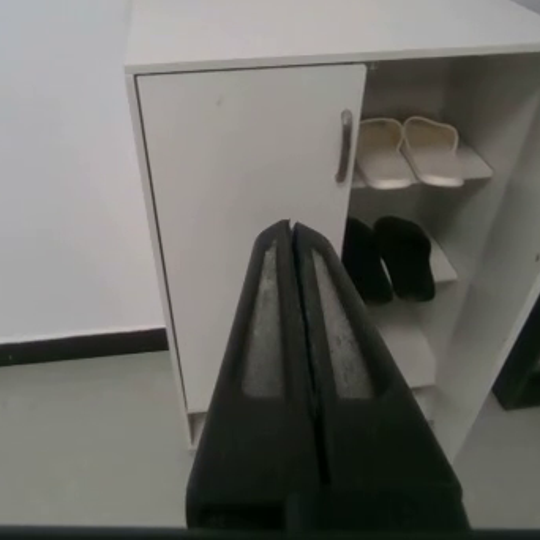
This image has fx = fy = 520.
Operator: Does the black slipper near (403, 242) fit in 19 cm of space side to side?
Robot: yep
